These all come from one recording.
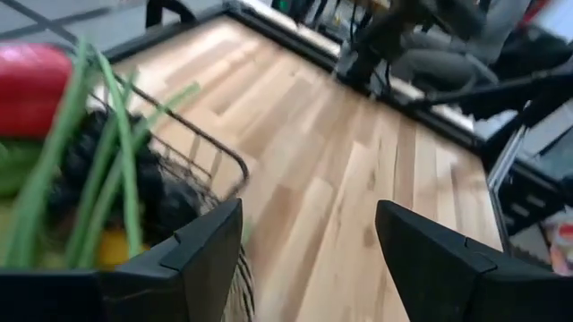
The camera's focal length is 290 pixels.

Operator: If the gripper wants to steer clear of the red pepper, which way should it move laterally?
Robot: right
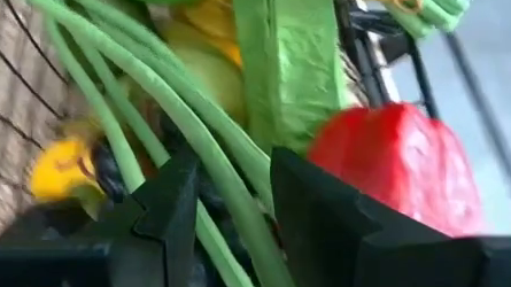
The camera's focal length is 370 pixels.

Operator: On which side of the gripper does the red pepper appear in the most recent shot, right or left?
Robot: right
